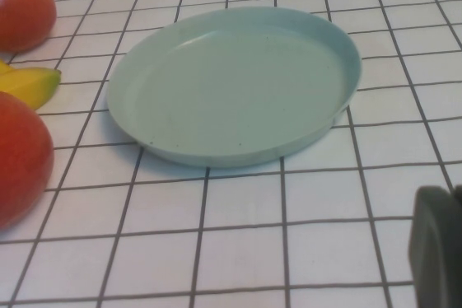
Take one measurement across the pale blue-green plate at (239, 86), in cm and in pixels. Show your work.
Actual span ~ 18.3 cm
Edge pixels: (109, 110), (360, 64)
Span in pixels = sqrt((360 - 109)**2 + (110 - 64)**2) = 255 px
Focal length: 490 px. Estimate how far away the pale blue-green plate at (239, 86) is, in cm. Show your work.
Distance from the camera = focal length * actual span / span in pixels = 490 * 18.3 / 255 = 35.2 cm
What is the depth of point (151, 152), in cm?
33.6
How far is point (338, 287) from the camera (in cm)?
24.9
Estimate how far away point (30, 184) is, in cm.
28.2
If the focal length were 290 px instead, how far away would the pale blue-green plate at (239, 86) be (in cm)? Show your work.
Distance from the camera = focal length * actual span / span in pixels = 290 * 18.3 / 255 = 20.8 cm
